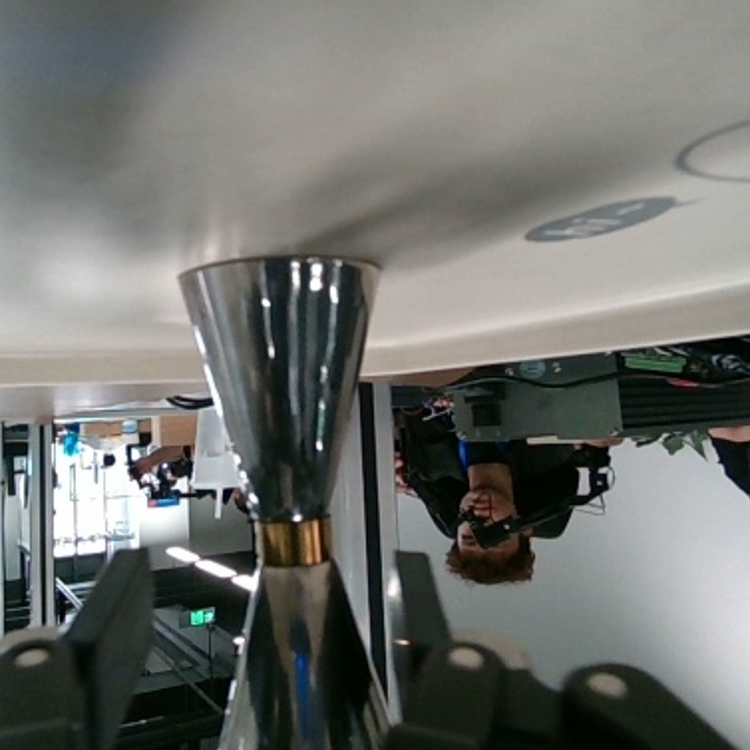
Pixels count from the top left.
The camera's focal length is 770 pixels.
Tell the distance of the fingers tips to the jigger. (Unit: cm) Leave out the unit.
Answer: 6.8
